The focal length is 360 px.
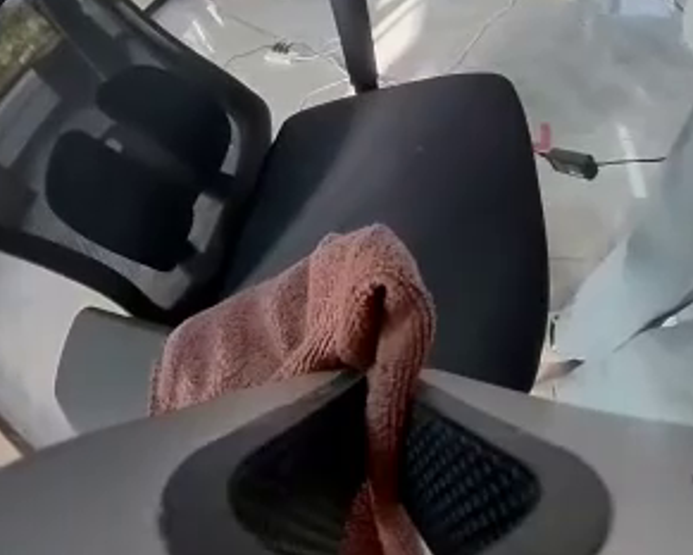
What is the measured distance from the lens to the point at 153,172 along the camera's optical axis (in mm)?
503

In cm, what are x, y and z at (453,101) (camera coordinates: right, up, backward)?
(16.9, 27.3, -50.0)

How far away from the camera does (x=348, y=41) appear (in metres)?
0.494

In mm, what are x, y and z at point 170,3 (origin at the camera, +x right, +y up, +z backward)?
(-1832, 2629, -2717)

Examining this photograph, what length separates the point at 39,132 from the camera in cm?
38.7

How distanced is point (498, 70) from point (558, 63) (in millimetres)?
240

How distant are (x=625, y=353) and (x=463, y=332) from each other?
433mm

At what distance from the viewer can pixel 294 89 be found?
1.452 meters

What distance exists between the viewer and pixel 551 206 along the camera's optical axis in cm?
91.0

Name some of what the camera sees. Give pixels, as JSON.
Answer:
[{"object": "cloth", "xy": [298, 327]}]

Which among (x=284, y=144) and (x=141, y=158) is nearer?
(x=141, y=158)

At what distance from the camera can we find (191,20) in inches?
89.62

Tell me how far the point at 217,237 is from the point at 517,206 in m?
0.486

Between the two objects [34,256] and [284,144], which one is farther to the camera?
[284,144]

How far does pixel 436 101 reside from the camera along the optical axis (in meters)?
0.514

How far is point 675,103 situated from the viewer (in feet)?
2.805

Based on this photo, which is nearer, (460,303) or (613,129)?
(460,303)

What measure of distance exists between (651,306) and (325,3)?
2.214m
